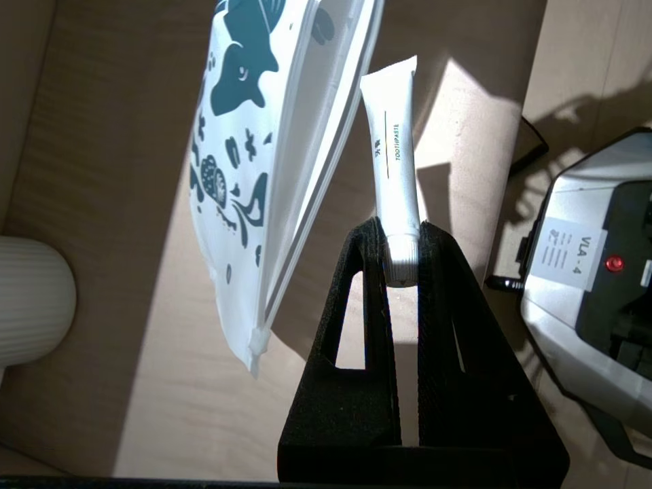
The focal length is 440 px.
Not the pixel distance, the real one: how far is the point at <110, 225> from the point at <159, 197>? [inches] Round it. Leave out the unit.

2

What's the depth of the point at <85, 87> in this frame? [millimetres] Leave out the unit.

350

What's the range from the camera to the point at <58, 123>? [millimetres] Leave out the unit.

355

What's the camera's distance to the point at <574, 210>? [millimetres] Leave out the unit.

697

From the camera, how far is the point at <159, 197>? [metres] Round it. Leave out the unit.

0.32

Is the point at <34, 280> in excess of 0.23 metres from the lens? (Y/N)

Y

